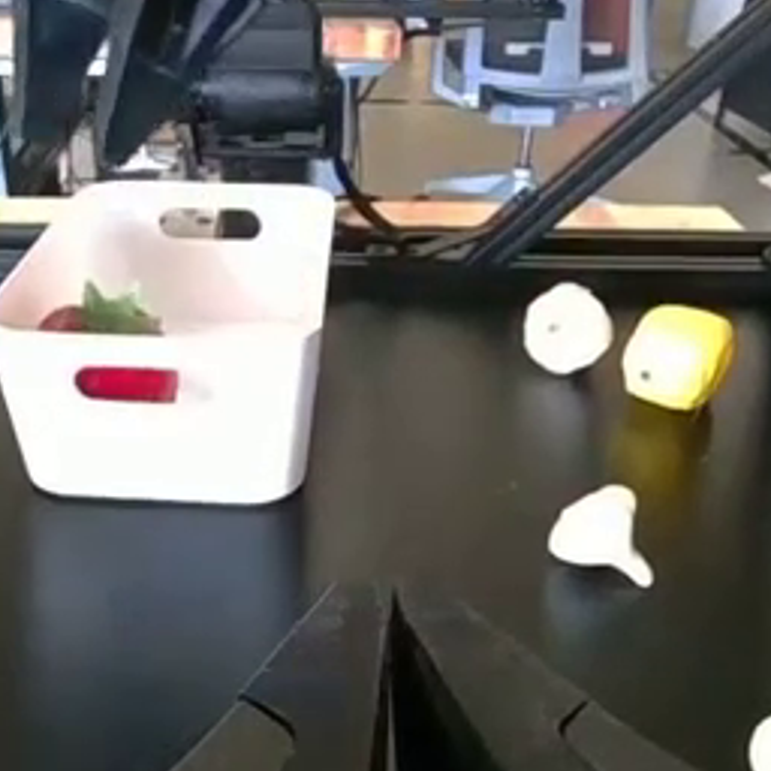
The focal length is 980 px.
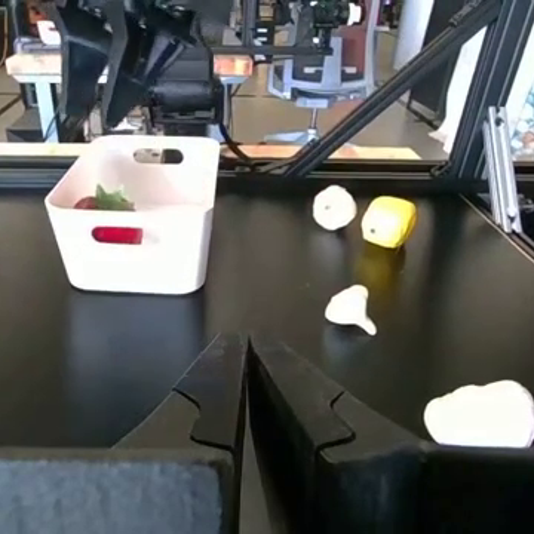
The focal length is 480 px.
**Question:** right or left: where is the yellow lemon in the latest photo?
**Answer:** right

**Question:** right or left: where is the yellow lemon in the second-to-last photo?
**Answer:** right

